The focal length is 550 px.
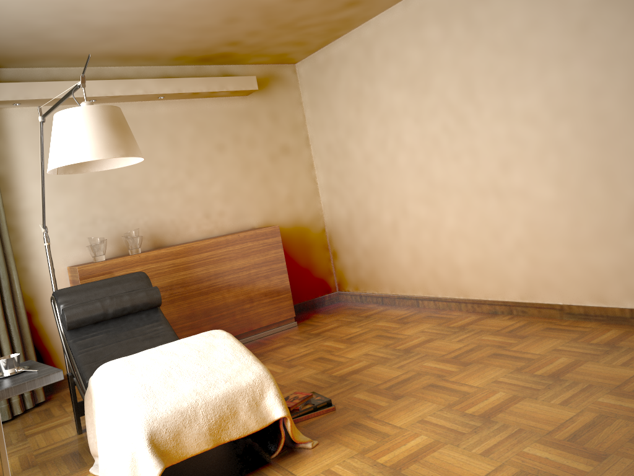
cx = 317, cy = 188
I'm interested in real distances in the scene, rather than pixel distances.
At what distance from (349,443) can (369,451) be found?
0.44ft

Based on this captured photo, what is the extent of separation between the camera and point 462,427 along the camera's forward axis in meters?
2.29

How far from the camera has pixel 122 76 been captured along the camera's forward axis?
466 centimetres

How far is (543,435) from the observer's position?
2102mm

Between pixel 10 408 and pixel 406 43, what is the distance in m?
3.84

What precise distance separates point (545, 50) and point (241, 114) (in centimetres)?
283

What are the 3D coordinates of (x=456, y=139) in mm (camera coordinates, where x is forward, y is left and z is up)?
(4061, -1037, 368)

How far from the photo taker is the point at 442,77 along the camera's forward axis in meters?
4.09

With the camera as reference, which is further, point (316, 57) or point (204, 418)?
point (316, 57)

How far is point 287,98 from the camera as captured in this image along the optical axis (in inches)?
219

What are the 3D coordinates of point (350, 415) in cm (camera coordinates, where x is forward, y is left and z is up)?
(264, -16, -109)

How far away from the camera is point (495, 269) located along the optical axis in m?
3.93

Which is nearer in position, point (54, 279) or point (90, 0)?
point (90, 0)

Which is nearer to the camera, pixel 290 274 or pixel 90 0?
pixel 90 0

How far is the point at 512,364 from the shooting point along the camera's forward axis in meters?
2.92

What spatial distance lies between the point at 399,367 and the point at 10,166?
317 cm

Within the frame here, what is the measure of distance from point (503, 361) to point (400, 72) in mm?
2397

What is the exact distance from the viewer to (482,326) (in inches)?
146

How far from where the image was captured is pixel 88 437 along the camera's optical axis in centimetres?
257

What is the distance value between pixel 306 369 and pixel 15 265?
218cm

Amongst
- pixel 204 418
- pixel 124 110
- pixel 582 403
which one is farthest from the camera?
pixel 124 110

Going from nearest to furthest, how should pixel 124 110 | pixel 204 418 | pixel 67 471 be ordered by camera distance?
pixel 204 418 → pixel 67 471 → pixel 124 110

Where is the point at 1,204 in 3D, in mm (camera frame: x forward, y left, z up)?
(3853, 2222, -109)
